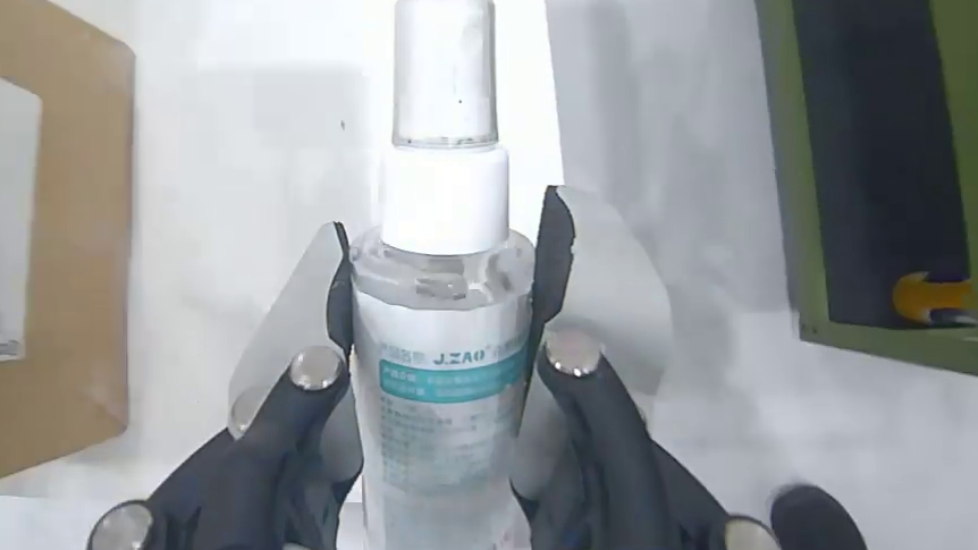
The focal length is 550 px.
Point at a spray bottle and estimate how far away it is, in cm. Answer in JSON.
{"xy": [443, 276], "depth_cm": 10.2}
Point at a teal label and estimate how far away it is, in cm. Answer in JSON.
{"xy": [463, 383], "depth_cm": 10.4}
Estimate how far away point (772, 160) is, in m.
0.837
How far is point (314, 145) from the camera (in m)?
0.304
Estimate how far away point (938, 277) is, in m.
0.627
